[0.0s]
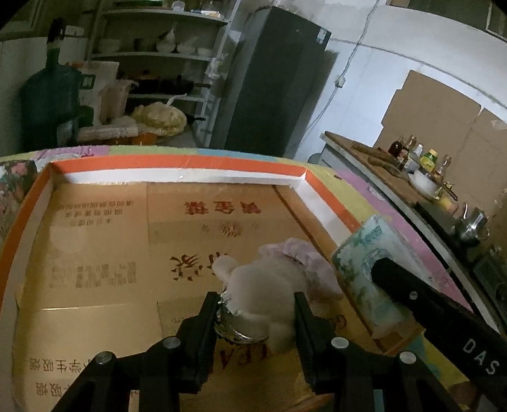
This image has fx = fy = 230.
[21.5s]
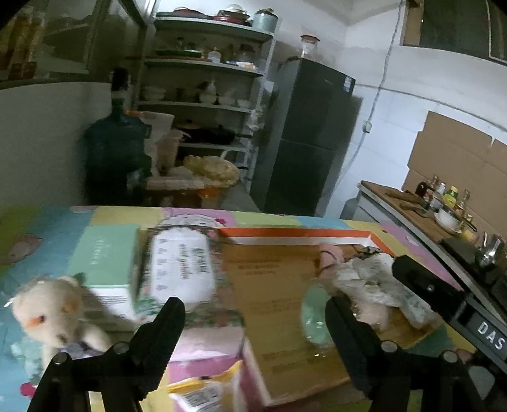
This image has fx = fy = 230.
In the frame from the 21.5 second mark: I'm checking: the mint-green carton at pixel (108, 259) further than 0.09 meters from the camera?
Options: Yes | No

Yes

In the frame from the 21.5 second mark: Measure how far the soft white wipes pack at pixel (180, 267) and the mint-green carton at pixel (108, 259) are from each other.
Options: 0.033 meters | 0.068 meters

0.068 meters

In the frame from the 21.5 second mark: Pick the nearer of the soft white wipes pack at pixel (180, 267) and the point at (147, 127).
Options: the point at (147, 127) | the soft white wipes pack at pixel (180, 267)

the soft white wipes pack at pixel (180, 267)

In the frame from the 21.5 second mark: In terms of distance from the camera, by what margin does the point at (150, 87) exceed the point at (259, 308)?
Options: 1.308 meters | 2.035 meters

1.308 meters

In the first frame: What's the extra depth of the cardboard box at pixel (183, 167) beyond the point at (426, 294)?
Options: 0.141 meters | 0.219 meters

0.141 meters

